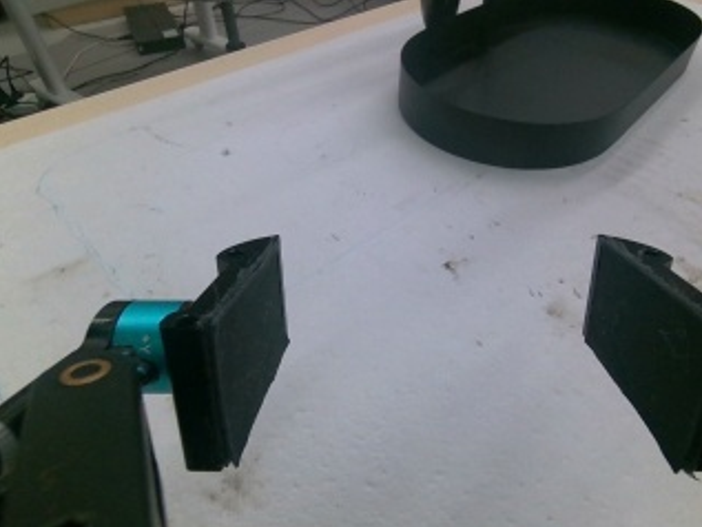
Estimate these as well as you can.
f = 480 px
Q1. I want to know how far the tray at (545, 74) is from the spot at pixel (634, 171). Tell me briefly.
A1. Roughly 13.9cm in a straight line.

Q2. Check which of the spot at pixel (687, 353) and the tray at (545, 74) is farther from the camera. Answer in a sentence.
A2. The tray at (545, 74) is more distant.

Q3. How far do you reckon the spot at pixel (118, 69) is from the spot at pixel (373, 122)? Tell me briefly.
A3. Roughly 182.0cm.

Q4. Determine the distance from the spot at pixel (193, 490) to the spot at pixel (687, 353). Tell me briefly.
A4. Roughly 14.8cm in a straight line.

